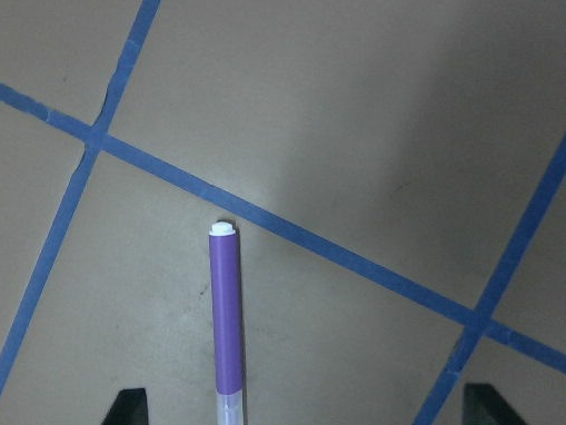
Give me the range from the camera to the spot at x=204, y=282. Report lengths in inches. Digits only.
12.0
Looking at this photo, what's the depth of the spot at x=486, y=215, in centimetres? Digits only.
28.6
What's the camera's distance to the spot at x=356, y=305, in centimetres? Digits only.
29.8
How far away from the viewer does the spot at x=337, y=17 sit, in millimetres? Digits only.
281
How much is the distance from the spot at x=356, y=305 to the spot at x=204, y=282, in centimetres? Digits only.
9.0
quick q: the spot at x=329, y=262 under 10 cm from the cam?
No
